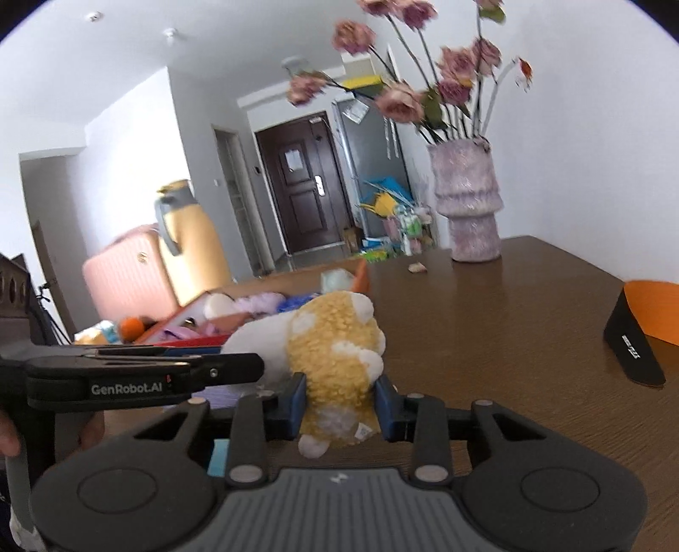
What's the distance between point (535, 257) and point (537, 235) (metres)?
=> 0.178
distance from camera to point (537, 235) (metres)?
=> 0.639
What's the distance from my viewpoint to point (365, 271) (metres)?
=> 0.456
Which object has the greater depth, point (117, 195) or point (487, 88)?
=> point (117, 195)
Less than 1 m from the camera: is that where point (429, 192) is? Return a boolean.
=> false
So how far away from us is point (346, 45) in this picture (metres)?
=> 0.376
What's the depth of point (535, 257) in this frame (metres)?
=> 0.515
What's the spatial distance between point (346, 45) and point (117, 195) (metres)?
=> 3.320
